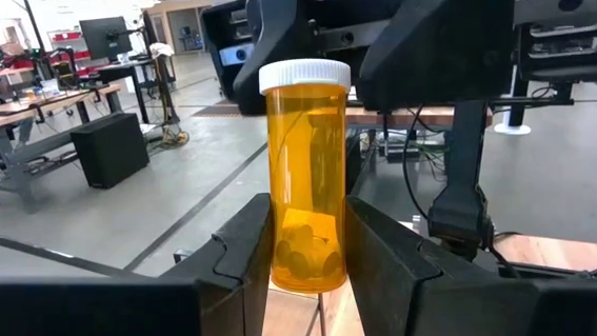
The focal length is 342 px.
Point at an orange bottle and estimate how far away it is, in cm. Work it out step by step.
Location: (307, 170)
Endpoints: (304, 59), (304, 293)
Apparent span = 293 - 59 = 234 px
Physical span ≈ 6.3 cm
Depth = focal length * physical span / apparent span = 342 * 6.3 / 234 = 9.2 cm
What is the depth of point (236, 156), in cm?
344.8
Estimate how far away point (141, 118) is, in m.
4.31
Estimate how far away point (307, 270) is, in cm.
9.3
